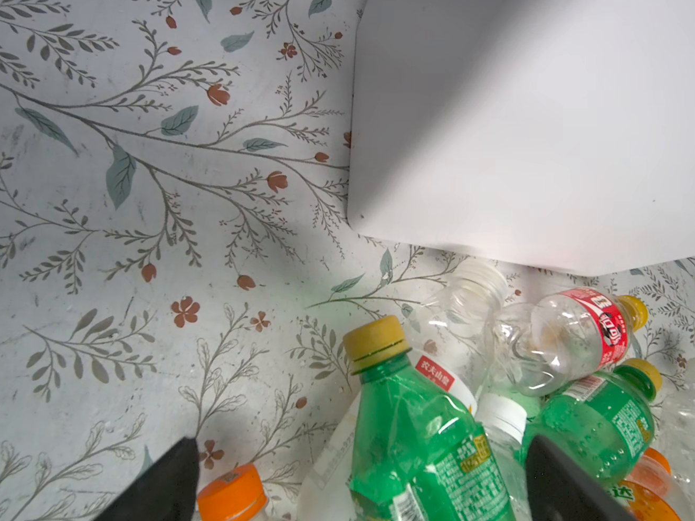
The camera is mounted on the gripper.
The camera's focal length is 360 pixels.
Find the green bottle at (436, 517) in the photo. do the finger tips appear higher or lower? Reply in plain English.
In the photo, the finger tips appear higher than the green bottle at (436, 517).
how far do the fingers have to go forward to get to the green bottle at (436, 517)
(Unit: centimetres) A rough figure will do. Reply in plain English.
The approach-axis offset between the TCP and the green bottle at (436, 517) is 3 cm.
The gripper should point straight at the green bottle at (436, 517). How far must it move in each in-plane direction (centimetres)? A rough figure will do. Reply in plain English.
In the plane normal to the approach direction, the tool must move to align with the green bottle at (436, 517) by 3 cm to the right and 7 cm down.
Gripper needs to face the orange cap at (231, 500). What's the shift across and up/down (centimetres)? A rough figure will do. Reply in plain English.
Centering the claw on the orange cap at (231, 500) means moving it 6 cm to the left and 9 cm down.
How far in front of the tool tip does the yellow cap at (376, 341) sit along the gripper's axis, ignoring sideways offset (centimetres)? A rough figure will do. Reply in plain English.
The approach depth from the fingertips to the yellow cap at (376, 341) is about 7 cm.
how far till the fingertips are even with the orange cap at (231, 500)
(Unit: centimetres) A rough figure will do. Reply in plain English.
The approach depth from the fingertips to the orange cap at (231, 500) is about 4 cm.
